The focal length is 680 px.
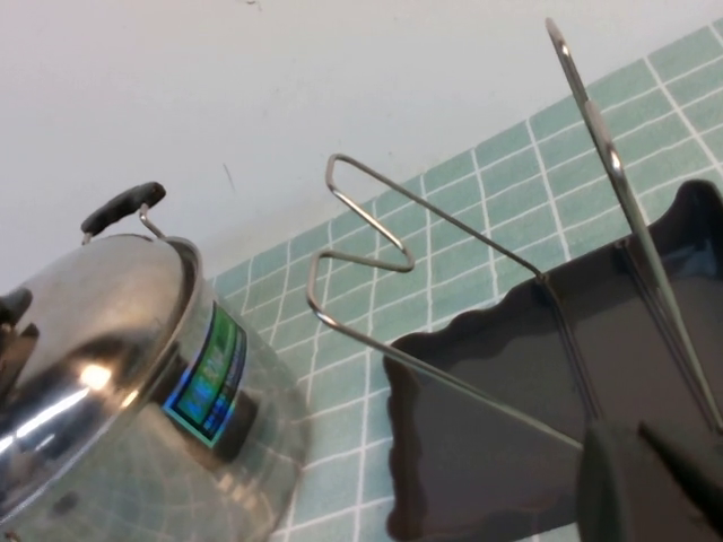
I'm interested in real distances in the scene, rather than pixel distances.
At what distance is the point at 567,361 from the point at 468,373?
2.43 inches

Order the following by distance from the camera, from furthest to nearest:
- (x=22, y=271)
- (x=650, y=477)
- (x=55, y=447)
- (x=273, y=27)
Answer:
(x=22, y=271), (x=273, y=27), (x=55, y=447), (x=650, y=477)

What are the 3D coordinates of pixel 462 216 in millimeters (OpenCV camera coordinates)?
(82, -55, 543)

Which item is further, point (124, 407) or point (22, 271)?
point (22, 271)

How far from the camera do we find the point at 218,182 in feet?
2.09

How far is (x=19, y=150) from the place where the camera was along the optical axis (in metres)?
0.61

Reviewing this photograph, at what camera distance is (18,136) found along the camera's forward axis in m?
0.60

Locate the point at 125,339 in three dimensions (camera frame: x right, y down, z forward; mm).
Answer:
(-118, 27, 350)

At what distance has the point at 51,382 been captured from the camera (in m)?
0.33

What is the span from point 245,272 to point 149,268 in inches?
11.36

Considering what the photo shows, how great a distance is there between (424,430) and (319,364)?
128 mm

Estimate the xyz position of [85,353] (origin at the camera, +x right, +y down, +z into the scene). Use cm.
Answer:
(-13.6, 3.4, 34.4)

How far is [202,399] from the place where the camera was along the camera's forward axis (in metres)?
0.37

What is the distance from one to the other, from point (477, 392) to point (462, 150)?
0.28 metres

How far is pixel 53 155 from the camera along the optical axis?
616 millimetres

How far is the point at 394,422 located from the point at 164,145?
1.119ft

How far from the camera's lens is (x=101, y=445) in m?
0.32

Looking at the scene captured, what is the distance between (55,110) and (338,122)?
0.24m

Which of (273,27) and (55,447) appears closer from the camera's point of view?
(55,447)

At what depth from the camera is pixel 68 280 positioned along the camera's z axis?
0.41 m

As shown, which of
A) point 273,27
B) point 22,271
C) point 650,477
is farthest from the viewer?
point 22,271

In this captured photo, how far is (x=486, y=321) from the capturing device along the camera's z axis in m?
0.43

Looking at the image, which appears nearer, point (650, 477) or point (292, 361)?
point (650, 477)
